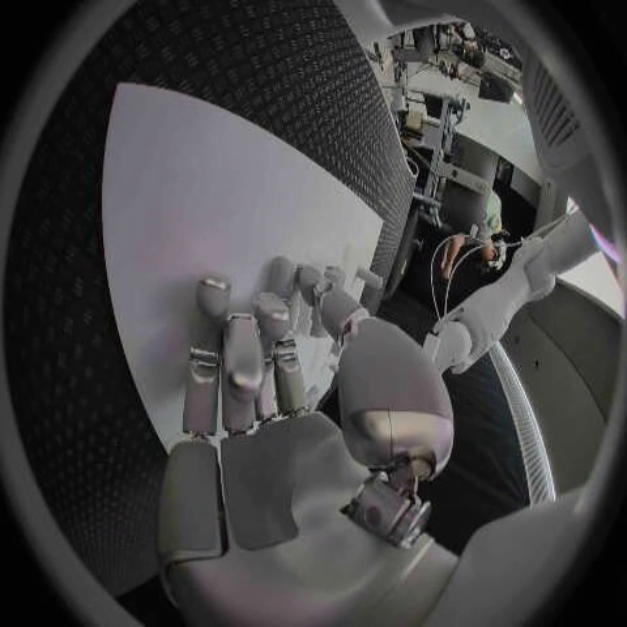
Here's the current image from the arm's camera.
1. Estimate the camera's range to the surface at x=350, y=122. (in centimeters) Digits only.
13.4
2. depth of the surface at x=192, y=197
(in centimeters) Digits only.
6.7
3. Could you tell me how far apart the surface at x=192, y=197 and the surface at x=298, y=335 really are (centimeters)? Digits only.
15.6
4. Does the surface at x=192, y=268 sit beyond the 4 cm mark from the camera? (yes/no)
Yes.
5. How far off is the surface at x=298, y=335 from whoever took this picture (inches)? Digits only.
7.9
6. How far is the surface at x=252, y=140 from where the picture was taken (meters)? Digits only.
0.077
